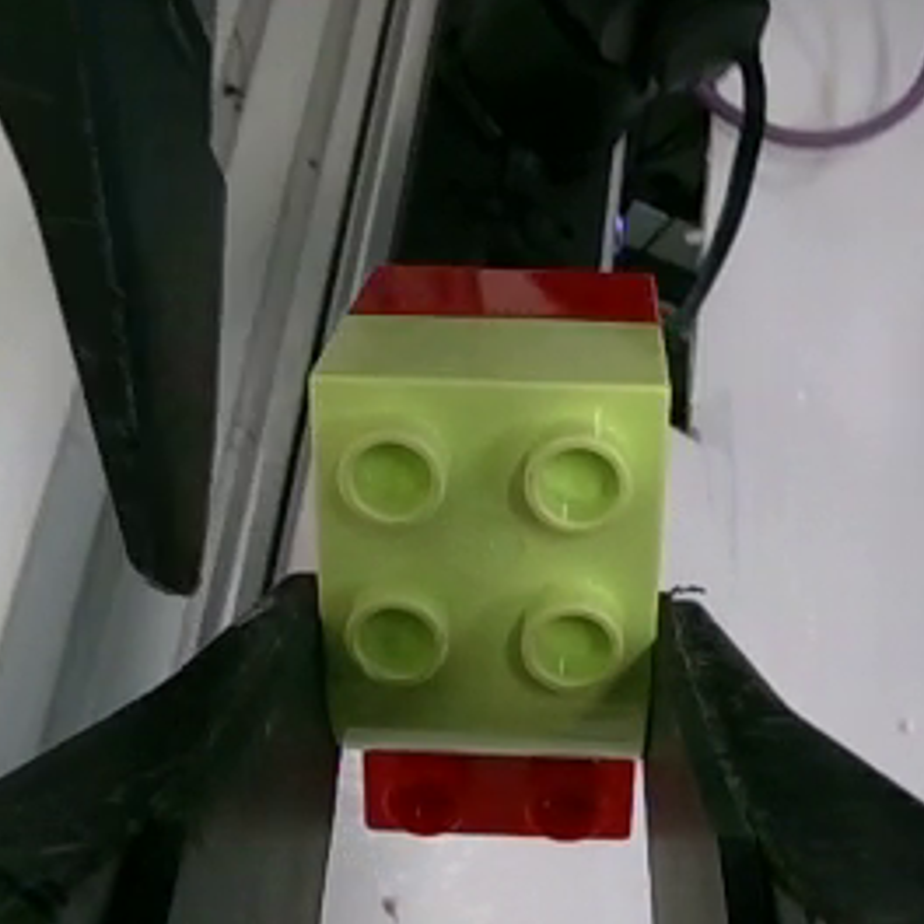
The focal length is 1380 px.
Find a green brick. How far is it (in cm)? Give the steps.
Location: (488, 453)
Edges: (481, 752), (492, 321)
Size in pixels = sqrt((492 - 481)**2 + (752 - 321)**2) = 431 px
True size ~ 4.2 cm
Depth = focal length * true size / size in pixels = 1380 * 4.2 / 431 = 13.4 cm
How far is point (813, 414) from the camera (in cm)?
50.7
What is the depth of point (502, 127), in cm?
45.2
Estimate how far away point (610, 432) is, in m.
0.121
